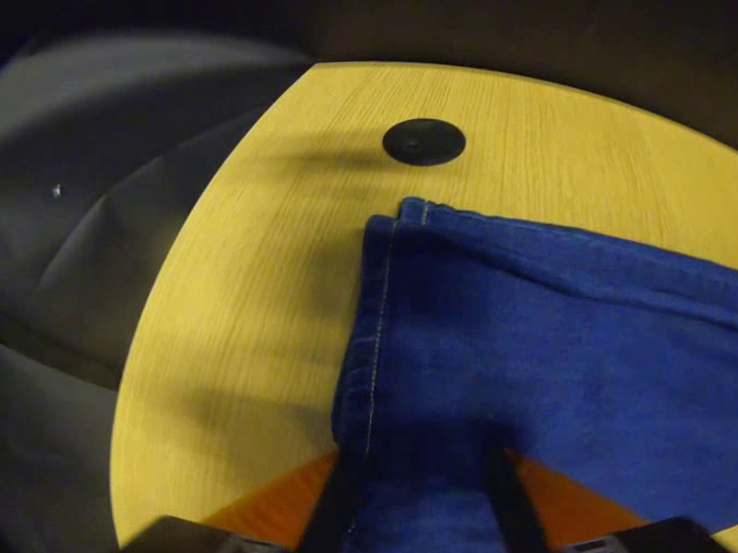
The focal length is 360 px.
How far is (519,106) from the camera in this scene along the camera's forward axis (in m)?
0.227

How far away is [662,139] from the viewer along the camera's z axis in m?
0.199

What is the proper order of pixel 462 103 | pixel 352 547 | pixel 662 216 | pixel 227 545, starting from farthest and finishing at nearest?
pixel 462 103
pixel 662 216
pixel 352 547
pixel 227 545

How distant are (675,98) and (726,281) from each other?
0.633 ft

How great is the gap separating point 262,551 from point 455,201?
0.201m

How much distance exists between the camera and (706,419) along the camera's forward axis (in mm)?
105

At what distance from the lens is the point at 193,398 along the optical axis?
16.3 centimetres

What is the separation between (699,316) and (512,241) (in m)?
0.124

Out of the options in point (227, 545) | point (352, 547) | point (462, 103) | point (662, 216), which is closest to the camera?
point (227, 545)

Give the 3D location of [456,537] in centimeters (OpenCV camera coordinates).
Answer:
(3.1, 12.2, 10.3)

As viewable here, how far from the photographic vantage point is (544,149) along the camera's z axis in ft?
0.667

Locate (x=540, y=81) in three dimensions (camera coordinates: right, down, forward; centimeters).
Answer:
(14.2, -20.7, 24.1)

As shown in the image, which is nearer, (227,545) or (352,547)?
(227,545)

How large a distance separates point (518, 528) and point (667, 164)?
11.59 inches

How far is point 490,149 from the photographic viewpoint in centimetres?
20.8

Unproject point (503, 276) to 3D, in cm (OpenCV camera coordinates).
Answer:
(6.6, -0.1, 16.3)

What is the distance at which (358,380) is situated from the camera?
152 mm

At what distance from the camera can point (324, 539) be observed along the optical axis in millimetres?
71

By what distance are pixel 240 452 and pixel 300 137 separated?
0.233 m

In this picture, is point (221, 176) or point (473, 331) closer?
point (473, 331)

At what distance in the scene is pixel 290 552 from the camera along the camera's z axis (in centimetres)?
6.1

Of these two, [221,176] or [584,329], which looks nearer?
[584,329]

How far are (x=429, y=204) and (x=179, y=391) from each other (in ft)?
0.600
